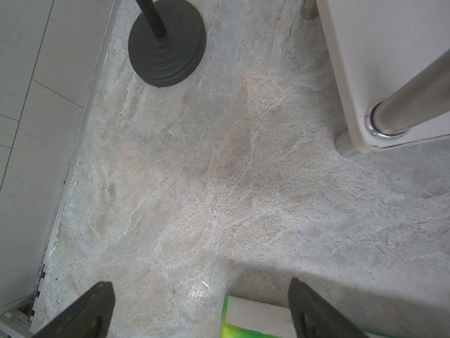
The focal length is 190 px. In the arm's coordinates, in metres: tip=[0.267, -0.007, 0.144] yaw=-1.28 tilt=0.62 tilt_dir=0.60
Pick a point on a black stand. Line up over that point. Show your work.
Black stand: pixel (166, 43)
Where the gripper would land: (227, 237)
Gap right in the picture: about -0.071 m
Gap up in the picture: about 0.233 m
Picture right, in the arm's axes = (cos(yaw), sin(yaw)) = (cos(-1.28), sin(-1.28)) = (0.287, -0.958)
Picture up, in the arm's axes = (-sin(yaw), cos(yaw)) = (0.958, 0.287)
Move = gap right * picture right + gap up * picture up = -0.071 * (0.287, -0.958) + 0.233 * (0.958, 0.287) = (0.203, 0.135) m
New position = tip + move = (0.267, -0.007) + (0.203, 0.135) = (0.470, 0.128) m
Length of the move = sqrt(0.203^2 + 0.135^2) = 0.244 m
Already lined up (within 0.02 m)? 0.244 >= 0.02, so no
